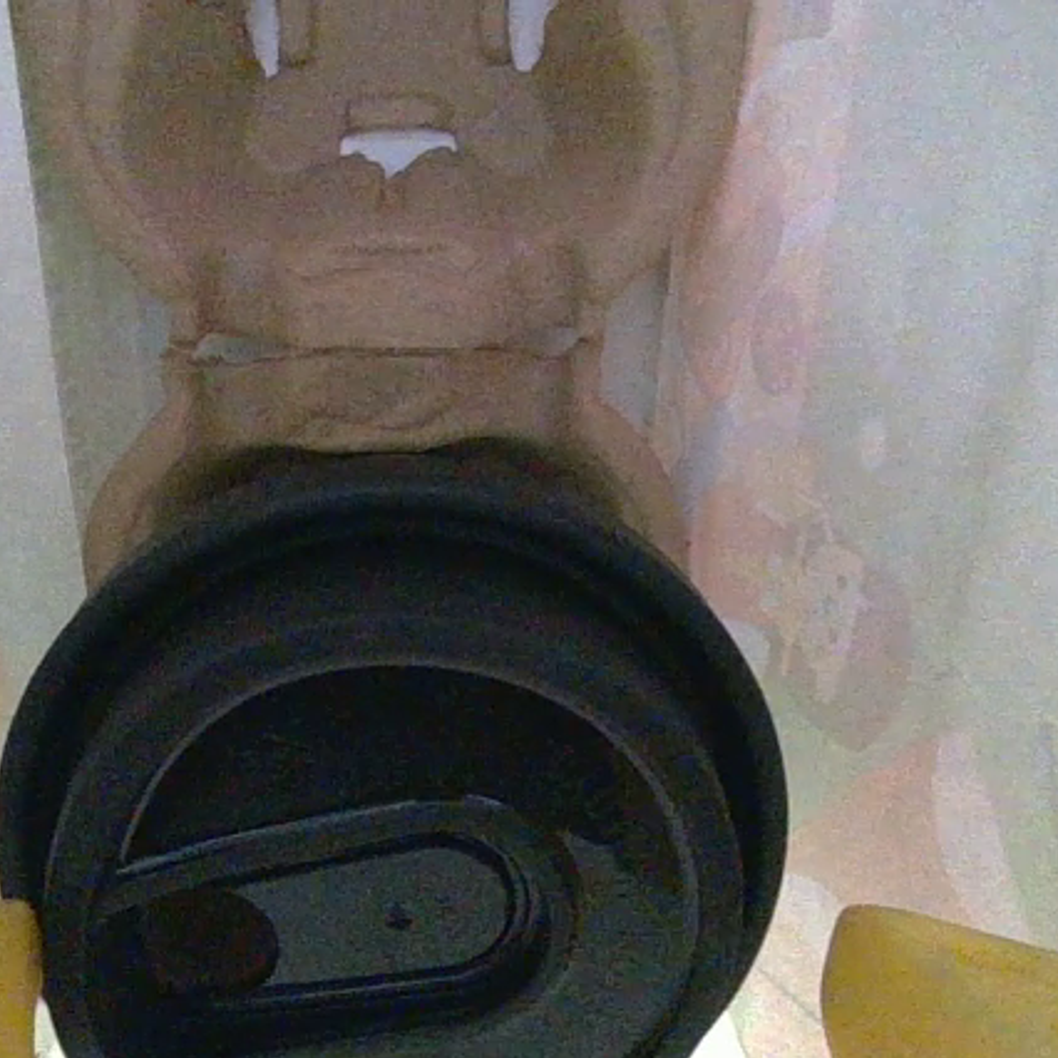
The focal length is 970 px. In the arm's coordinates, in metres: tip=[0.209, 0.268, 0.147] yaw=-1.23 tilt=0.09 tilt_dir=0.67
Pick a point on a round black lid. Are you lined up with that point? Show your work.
Round black lid: pixel (388, 805)
Spot straight below the gripper: (440, 912)
Error right in the picture ≈ -0.004 m
Error up in the picture ≈ 0.014 m
Picture right, in the arm's axes = (cos(yaw), sin(yaw)) = (cos(-1.23), sin(-1.23)) = (0.334, -0.942)
Picture up, in the arm's axes = (-sin(yaw), cos(yaw)) = (0.942, 0.334)
Move = error right × picture right + error up × picture up = -0.004 × (0.334, -0.942) + 0.014 × (0.942, 0.334) = (0.012, 0.008) m
New position = tip + move = (0.209, 0.268) + (0.012, 0.008) = (0.221, 0.276) m
Length of the move = √(0.012² + 0.008²) = 0.014 m
Lined up (within 0.02 m)? 0.014 < 0.02, so yes
